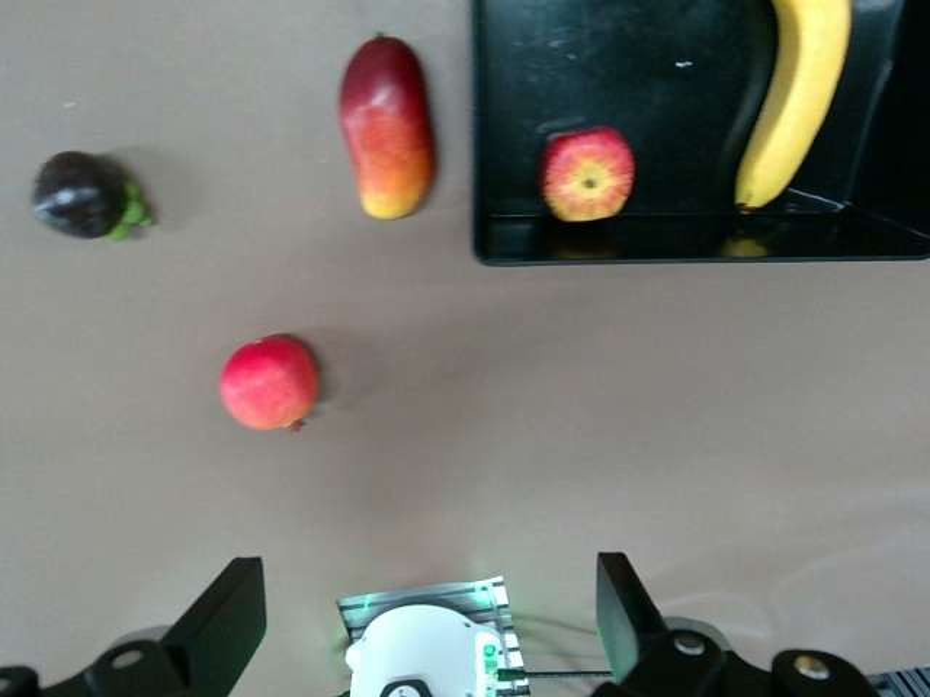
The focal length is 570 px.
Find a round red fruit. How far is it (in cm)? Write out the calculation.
Position in the image: (269, 382)
Edges: (220, 383), (320, 383)
Span in the image = 320 - 220 = 100 px
Actual span ≈ 8.1 cm
Depth = focal length · actual span / span in the image = 570 · 8.1 / 100 = 46.2 cm
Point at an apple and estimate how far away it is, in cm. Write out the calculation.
Position in the image: (587, 172)
Edges: (542, 175), (634, 175)
Span in the image = 634 - 542 = 92 px
Actual span ≈ 6.3 cm
Depth = focal length · actual span / span in the image = 570 · 6.3 / 92 = 39.0 cm
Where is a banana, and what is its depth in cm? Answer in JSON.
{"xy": [801, 86], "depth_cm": 38.4}
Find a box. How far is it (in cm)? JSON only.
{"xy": [698, 244], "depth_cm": 40.2}
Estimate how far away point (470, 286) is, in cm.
48.7
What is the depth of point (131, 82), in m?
0.410
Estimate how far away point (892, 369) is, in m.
0.532
